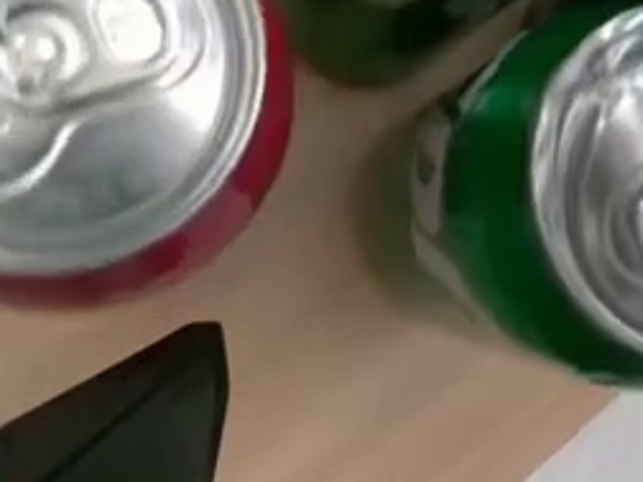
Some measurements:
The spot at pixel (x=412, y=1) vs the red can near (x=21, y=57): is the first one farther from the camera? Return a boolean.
True
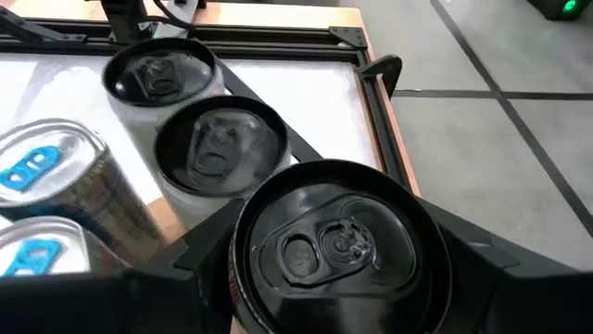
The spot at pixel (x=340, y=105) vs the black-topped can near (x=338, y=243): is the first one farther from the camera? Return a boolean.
True
